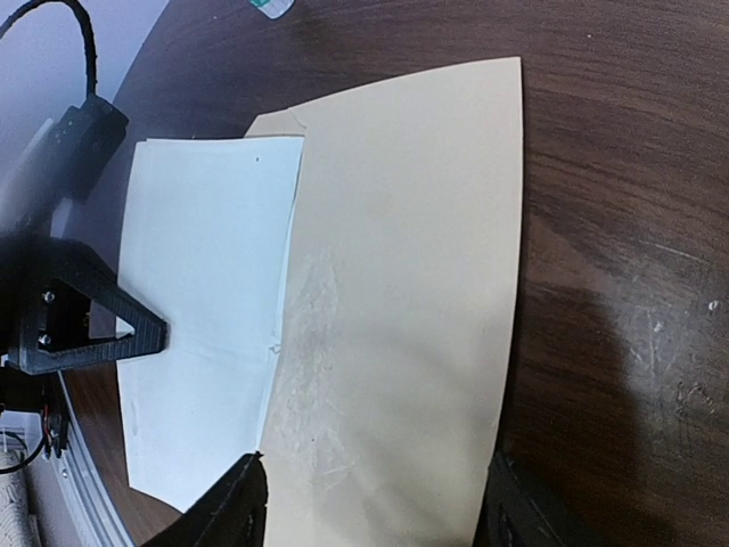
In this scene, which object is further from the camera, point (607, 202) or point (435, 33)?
point (435, 33)

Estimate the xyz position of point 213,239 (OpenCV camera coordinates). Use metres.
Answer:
(-0.070, -0.014, 0.164)

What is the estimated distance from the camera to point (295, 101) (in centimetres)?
17.7

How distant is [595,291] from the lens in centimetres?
9.1

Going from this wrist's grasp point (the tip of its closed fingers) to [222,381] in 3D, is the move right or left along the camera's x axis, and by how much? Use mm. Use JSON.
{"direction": "left", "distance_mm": 67}

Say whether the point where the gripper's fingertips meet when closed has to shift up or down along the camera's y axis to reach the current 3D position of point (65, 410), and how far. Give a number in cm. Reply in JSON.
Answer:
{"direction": "down", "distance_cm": 9.6}

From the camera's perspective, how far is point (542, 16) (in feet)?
0.368

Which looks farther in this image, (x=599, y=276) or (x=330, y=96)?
(x=330, y=96)

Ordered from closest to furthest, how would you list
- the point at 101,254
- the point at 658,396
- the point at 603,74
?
the point at 658,396 < the point at 603,74 < the point at 101,254

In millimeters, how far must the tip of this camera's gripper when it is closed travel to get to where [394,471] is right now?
21

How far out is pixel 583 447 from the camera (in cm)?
8.3

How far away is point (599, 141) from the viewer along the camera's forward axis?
9.6cm

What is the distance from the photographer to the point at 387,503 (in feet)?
0.357

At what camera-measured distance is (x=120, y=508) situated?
21.2 centimetres

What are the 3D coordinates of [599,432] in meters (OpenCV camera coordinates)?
(0.059, 0.042, 0.082)

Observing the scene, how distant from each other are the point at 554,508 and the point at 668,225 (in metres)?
0.076

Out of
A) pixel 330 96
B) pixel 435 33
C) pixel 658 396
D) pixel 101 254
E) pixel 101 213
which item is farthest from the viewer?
pixel 101 213

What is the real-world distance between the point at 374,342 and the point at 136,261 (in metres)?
0.127

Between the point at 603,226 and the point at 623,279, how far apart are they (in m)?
0.016

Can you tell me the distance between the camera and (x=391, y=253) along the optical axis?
12.7 cm

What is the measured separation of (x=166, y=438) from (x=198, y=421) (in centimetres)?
2.9

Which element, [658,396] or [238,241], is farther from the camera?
[238,241]

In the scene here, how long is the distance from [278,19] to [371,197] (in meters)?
0.170

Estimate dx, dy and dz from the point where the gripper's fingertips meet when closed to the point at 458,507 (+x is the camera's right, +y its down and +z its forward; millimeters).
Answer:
(24, 15, 5)

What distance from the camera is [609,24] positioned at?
97 mm

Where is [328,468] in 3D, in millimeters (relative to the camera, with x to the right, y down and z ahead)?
(-15, 69, 123)

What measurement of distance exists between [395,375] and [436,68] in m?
0.112
